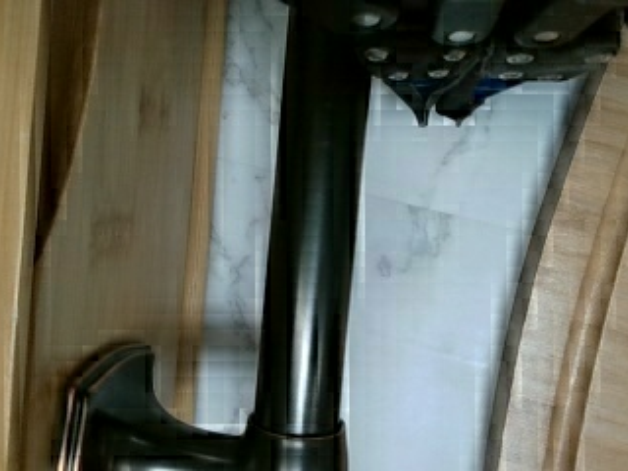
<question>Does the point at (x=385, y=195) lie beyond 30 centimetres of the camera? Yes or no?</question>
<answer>No.</answer>
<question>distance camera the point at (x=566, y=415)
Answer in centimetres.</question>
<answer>Roughly 21.1 centimetres.</answer>
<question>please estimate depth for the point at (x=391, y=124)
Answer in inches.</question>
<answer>Roughly 8.9 inches.</answer>
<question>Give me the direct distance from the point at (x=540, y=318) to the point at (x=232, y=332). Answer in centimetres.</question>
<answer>Roughly 11.4 centimetres.</answer>
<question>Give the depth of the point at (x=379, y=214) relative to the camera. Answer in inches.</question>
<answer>Roughly 9.0 inches.</answer>
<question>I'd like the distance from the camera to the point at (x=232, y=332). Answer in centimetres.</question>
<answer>Roughly 23.7 centimetres.</answer>
